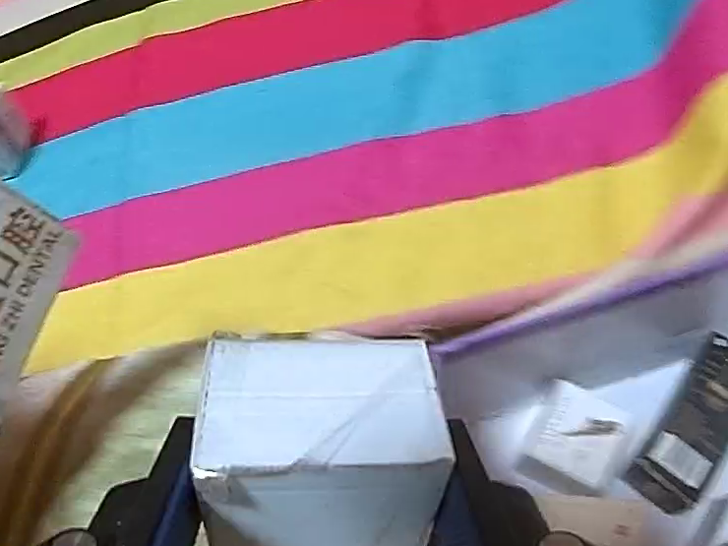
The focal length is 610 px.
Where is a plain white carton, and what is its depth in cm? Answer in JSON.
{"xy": [324, 450], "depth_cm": 9.4}
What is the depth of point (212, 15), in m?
0.344
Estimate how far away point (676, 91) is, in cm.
21.8
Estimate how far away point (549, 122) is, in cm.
24.9
